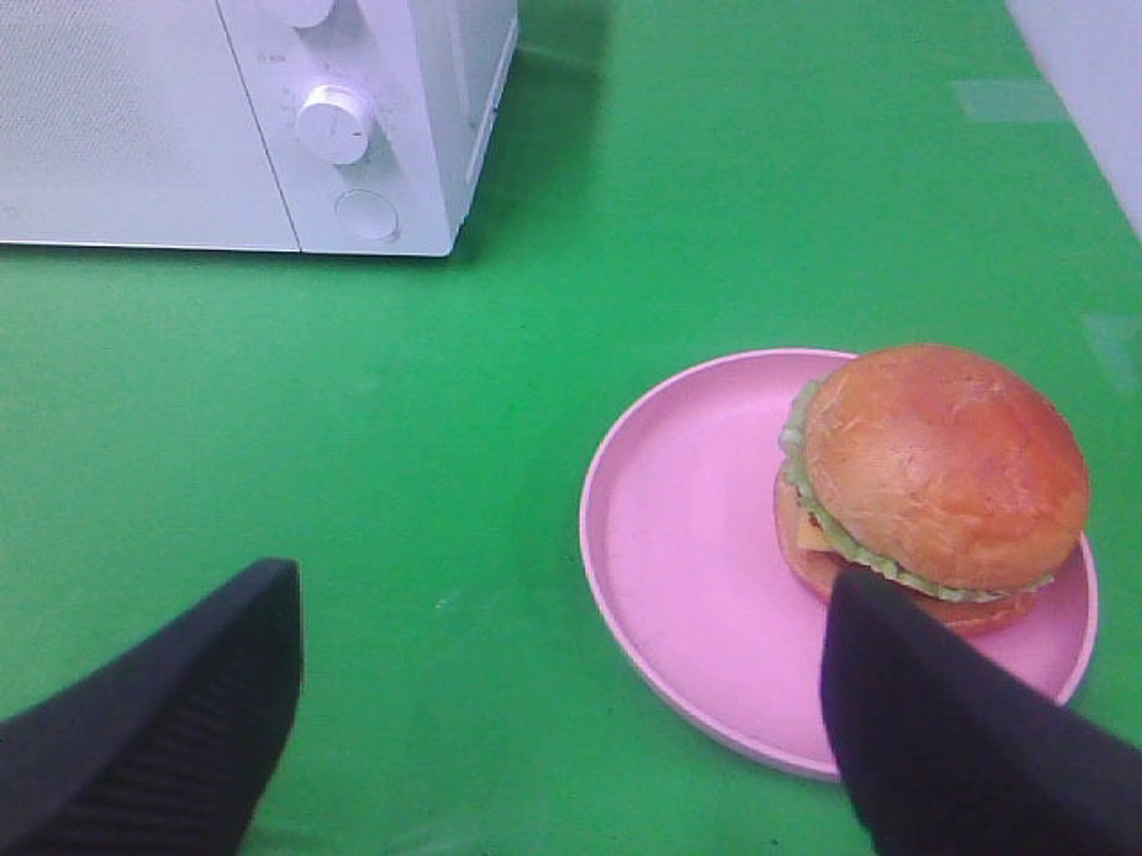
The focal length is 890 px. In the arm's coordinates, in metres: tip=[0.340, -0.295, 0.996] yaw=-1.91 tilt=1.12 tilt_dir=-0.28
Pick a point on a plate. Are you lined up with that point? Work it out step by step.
Plate: pixel (689, 551)
Where the gripper would land, going straight down: below the image
Offset right in the image: about 0.035 m
Offset up in the image: about 0.161 m
Image right, in the arm's axes = (cos(yaw), sin(yaw)) = (cos(-1.91), sin(-1.91)) = (-0.333, -0.943)
Image up, in the arm's axes = (-sin(yaw), cos(yaw)) = (0.943, -0.333)
Move = offset right * image right + offset up * image up = 0.035 * (-0.333, -0.943) + 0.161 * (0.943, -0.333) = (0.140, -0.087) m
New position = tip + move = (0.340, -0.295) + (0.140, -0.087) = (0.480, -0.382) m
Distance to move = sqrt(0.140^2 + (-0.087)^2) = 0.165 m
Lined up (within 0.02 m)? 0.165 >= 0.02, so no
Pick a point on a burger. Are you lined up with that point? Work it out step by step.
Burger: pixel (932, 471)
Where the gripper would land, going straight down: below the image
Offset right in the image: about 0.113 m
Offset up in the image: about 0.132 m
Image right, in the arm's axes = (cos(yaw), sin(yaw)) = (cos(-1.91), sin(-1.91)) = (-0.333, -0.943)
Image up, in the arm's axes = (-sin(yaw), cos(yaw)) = (0.943, -0.333)
Move = offset right * image right + offset up * image up = 0.113 * (-0.333, -0.943) + 0.132 * (0.943, -0.333) = (0.087, -0.151) m
New position = tip + move = (0.340, -0.295) + (0.087, -0.151) = (0.427, -0.446) m
Distance to move = sqrt(0.087^2 + (-0.151)^2) = 0.174 m
Lined up (within 0.02 m)? 0.174 >= 0.02, so no
